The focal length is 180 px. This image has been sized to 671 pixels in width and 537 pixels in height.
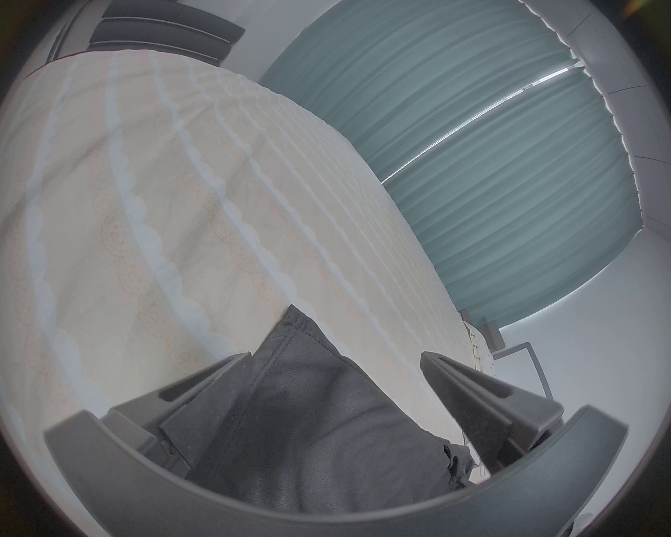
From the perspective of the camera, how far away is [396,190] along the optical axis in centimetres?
129.0

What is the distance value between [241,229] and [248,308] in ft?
0.232

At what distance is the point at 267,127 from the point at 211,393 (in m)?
0.387

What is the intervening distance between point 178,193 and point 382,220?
0.507 metres

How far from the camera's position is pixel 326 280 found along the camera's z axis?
0.676 feet

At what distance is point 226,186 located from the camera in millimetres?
152

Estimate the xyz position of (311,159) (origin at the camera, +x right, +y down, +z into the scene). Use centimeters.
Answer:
(-4.9, -22.8, 34.6)

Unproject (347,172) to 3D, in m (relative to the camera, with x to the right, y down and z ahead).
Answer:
(0.039, -0.290, 0.509)

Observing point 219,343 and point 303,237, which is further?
point 303,237

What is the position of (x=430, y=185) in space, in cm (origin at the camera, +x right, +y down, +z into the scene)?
(70.4, -61.0, 117.2)

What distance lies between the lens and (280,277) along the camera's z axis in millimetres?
159

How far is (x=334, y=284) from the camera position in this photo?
21.3cm

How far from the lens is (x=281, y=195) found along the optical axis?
0.213 meters

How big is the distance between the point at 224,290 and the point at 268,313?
1.49 inches

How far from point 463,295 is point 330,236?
65.11 inches

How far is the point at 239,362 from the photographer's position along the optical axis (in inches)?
3.20

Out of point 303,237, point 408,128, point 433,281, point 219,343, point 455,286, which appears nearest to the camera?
point 219,343

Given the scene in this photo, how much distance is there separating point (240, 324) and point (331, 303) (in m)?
0.101

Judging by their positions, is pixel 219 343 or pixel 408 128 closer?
pixel 219 343

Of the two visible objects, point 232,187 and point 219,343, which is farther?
point 232,187

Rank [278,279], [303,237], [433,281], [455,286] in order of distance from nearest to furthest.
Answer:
1. [278,279]
2. [303,237]
3. [433,281]
4. [455,286]

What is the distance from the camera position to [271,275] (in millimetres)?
152

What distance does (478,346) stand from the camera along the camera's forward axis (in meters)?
0.953
